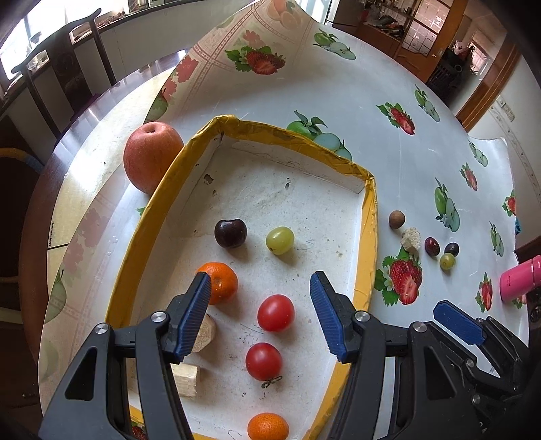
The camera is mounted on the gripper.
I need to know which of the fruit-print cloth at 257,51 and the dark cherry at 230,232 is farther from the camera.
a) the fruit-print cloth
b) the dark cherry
a) the fruit-print cloth
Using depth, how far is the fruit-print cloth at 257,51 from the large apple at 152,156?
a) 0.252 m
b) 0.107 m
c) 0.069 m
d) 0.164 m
a) 0.252 m
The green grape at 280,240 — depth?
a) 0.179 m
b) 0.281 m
a) 0.179 m
